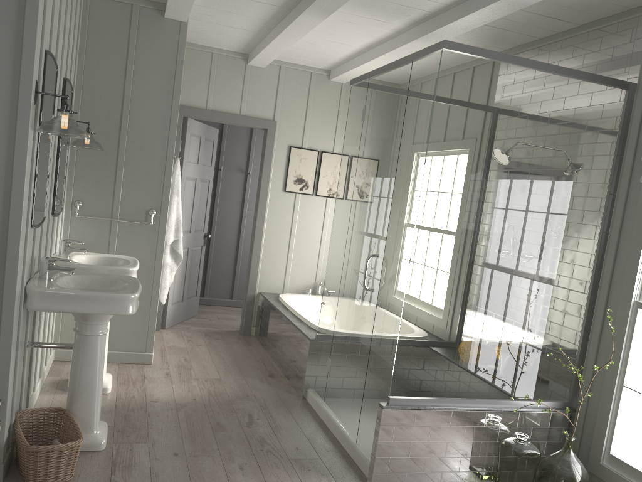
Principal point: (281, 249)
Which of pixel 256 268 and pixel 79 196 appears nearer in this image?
pixel 79 196

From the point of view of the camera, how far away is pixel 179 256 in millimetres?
4662

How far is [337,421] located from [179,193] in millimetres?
2151

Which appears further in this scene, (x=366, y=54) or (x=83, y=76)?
(x=366, y=54)

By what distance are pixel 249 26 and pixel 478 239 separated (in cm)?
263

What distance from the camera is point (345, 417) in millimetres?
3499

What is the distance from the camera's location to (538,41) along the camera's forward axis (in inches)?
152

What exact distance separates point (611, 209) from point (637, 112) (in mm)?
546

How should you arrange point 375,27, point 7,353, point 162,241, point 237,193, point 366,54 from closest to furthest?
point 7,353 → point 375,27 → point 162,241 → point 366,54 → point 237,193

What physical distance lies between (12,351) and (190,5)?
255 cm

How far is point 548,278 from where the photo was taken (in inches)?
124

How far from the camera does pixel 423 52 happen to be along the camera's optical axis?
2962mm

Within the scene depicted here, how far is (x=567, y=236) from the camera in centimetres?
313

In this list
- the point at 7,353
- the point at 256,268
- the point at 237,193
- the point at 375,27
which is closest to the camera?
the point at 7,353

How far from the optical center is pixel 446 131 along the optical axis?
2851mm

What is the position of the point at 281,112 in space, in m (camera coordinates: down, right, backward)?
(-1.37, -0.01, -5.52)

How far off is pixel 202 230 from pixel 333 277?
8.36 feet

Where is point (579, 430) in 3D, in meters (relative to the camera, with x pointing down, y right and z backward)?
(1.04, 1.72, -3.21)

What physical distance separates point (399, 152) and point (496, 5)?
0.97 meters

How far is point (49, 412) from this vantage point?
295 centimetres

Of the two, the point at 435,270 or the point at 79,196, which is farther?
the point at 79,196

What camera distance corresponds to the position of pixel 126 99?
4.16 meters

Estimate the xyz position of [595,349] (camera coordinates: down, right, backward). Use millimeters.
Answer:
(566, 1784, -3152)
